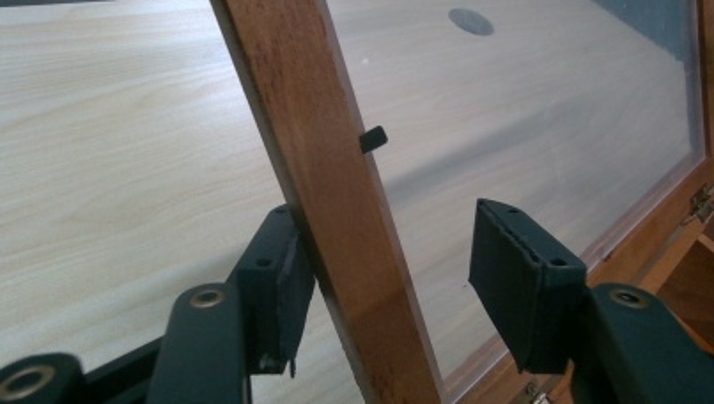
> Point column 390, row 387 is how far from the camera? Measure in centimeters. Answer in a sentence.
In this image, the depth of point column 390, row 387 is roughly 8.8 cm.
> Are the camera and point column 294, row 183 more than 4 cm apart?
yep
> What's the range from the camera to point column 52, row 132? Measure in centimeters. Tell me briefly.
The scene depth at point column 52, row 132 is 20.4 cm.
> Point column 275, row 87 or point column 209, row 254, farther from camera? Answer in a sentence.
Of the two, point column 275, row 87 and point column 209, row 254, the farther is point column 209, row 254.
> please estimate depth for point column 636, row 367
Measure in centimeters. Answer in a sentence.
Point column 636, row 367 appears at a camera distance of 4.8 cm.
> Estimate the real-world distance between point column 294, row 183 and point column 275, row 87. Measure in centimeters. Answer in a sentence.
The actual distance between point column 294, row 183 and point column 275, row 87 is close to 1.8 cm.
> What depth does the camera see point column 105, row 387 at? Measure in centimeters. Tell me briefly.
Point column 105, row 387 sits 5.8 cm from the camera.
> How far is point column 52, row 132 from point column 209, row 254? Measure in centimeters. Answer in a sentence.
From point column 52, row 132 to point column 209, row 254 it is 11.4 cm.
